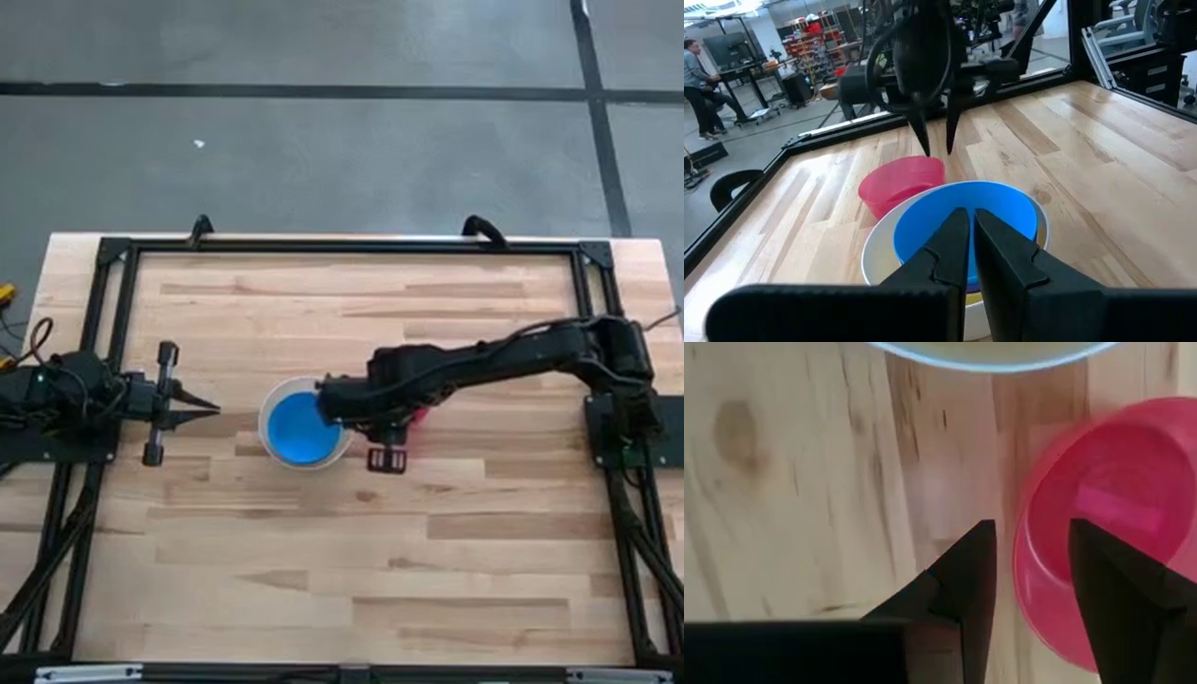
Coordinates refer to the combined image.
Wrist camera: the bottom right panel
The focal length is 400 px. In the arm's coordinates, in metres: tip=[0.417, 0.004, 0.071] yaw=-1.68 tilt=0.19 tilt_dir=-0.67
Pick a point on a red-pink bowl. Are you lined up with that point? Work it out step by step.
Red-pink bowl: pixel (1157, 520)
Spot straight below the gripper: (1006, 474)
Offset right in the picture ≈ 0.070 m
Offset up in the picture ≈ -0.021 m
Picture right, in the arm's axes = (cos(yaw), sin(yaw)) = (cos(-1.68), sin(-1.68)) = (-0.109, -0.994)
Picture up, in the arm's axes = (-sin(yaw), cos(yaw)) = (0.994, -0.109)
Move = offset right · picture right + offset up · picture up = 0.070 · (-0.109, -0.994) + (-0.021) · (0.994, -0.109) = (-0.029, -0.067) m
Goal = tip + move = (0.417, 0.004) + (-0.029, -0.067) = (0.388, -0.063) m
Length of the move = √((-0.029)² + (-0.067)²) = 0.073 m
Lined up (within 0.02 m)? 0.073 ≥ 0.02, so no
